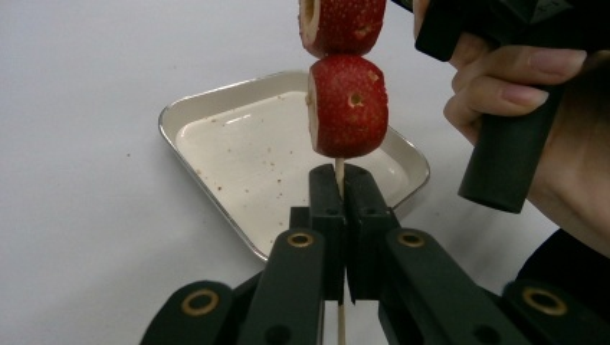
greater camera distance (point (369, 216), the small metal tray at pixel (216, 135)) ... The small metal tray at pixel (216, 135)
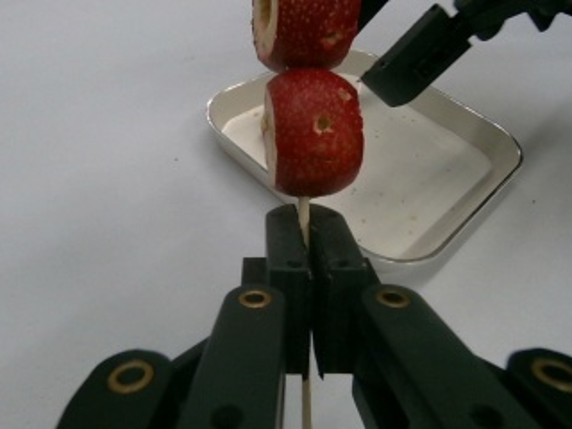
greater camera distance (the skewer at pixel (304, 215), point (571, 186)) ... Point (571, 186)
